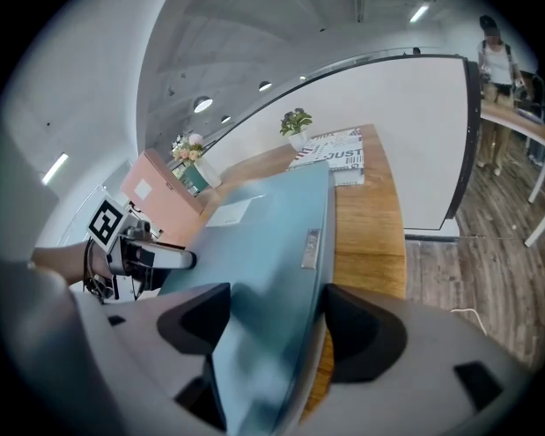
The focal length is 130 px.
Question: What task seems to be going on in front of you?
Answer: A blue box or folder is being handled with grippers at a wooden table.

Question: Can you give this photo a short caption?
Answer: Gripper at a blue box on a wooden table

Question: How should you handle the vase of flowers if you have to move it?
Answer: Grip it gently around its body, keep it upright and avoid crushing the flowers.

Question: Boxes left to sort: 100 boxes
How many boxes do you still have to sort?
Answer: There are 100 boxes left to sort.

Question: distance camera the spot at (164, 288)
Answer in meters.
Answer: 0.129 meters.

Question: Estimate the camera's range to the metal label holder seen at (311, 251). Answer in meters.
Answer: 0.093 meters.

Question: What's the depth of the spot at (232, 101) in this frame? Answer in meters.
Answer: 4.651 meters.

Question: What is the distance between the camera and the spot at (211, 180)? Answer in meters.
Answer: 0.664 meters.

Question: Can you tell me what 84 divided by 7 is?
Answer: It's 12

